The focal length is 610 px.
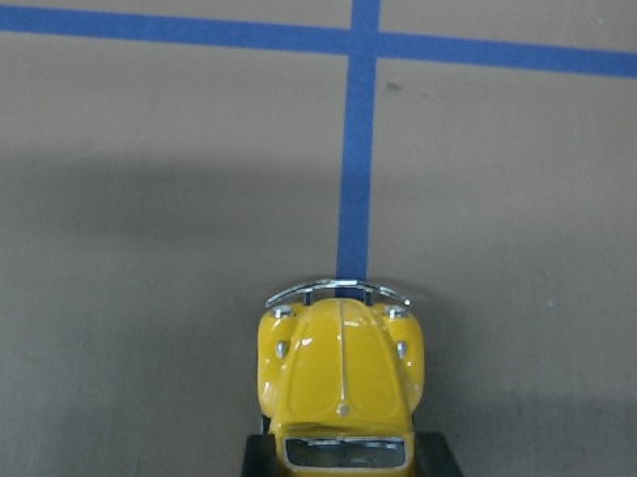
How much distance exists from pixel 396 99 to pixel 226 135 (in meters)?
0.060

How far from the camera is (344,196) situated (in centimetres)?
20.5

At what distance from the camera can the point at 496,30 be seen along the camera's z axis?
22.1 cm

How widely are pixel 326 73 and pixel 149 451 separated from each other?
0.455 feet

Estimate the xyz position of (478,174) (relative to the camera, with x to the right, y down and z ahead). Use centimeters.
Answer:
(5.4, -2.2, 21.0)

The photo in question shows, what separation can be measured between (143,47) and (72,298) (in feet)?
0.296

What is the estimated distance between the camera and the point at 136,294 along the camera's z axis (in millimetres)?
194

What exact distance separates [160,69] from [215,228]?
60mm

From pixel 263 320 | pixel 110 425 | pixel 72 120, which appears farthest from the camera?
pixel 72 120

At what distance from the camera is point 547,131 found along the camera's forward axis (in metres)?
0.214

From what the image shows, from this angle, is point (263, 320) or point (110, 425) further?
point (110, 425)

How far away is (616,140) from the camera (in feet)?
0.706

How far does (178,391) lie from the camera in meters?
0.189

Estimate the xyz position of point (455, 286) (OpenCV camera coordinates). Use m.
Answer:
(0.045, 0.016, 0.201)

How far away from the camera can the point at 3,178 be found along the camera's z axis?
200mm

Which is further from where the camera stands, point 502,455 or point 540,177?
point 540,177

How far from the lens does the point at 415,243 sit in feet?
0.667

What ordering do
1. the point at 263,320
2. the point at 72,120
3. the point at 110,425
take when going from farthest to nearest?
the point at 72,120
the point at 110,425
the point at 263,320

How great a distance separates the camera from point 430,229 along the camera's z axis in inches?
8.06

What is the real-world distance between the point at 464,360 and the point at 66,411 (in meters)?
0.127

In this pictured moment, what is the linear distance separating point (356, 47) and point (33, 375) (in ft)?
0.506

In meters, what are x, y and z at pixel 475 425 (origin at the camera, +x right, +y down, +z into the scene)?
(0.049, 0.059, 0.192)

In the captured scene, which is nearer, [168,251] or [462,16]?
[168,251]
